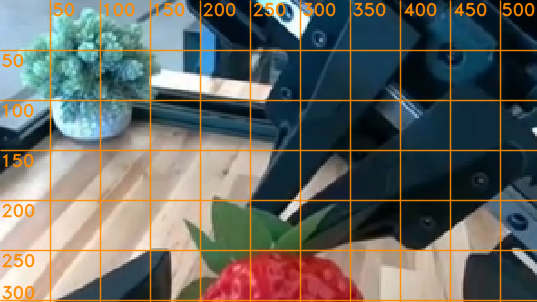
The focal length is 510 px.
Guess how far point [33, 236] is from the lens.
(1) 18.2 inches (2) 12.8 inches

(1)

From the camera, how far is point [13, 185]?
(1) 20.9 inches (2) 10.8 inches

(1)

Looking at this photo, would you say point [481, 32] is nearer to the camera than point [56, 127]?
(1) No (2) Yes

(2)

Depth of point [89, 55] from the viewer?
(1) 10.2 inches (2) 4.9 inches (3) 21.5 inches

(3)

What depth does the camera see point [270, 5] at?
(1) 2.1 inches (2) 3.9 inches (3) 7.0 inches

(3)

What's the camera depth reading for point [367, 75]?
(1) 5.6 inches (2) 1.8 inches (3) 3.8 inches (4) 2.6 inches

(1)

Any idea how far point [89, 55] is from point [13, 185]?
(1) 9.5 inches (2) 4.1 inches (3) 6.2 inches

(3)

